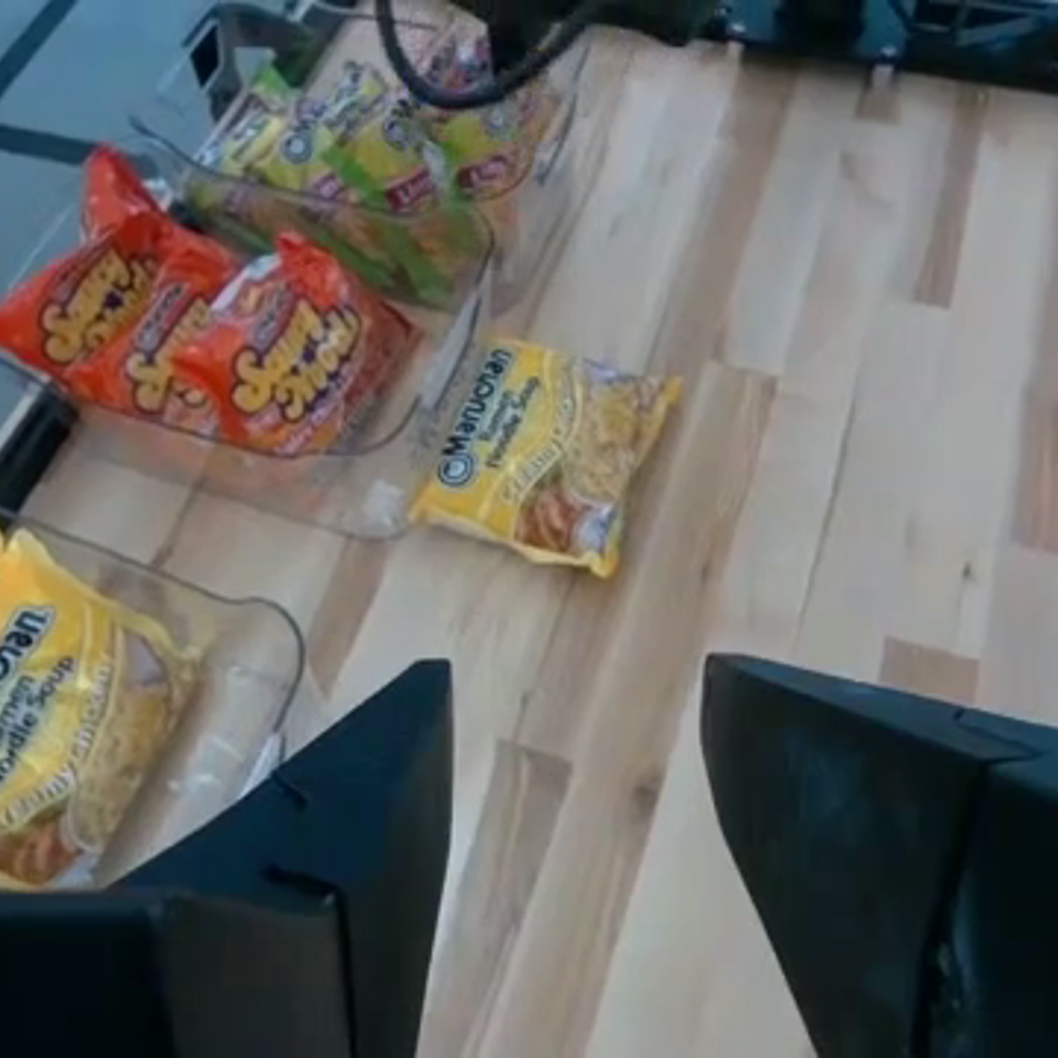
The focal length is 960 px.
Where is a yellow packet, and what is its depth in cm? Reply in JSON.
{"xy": [553, 436], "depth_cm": 51.3}
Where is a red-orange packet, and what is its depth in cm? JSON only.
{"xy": [292, 357], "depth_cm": 49.8}
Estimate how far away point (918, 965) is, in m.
0.063
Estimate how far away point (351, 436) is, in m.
0.558
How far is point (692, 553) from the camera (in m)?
0.522
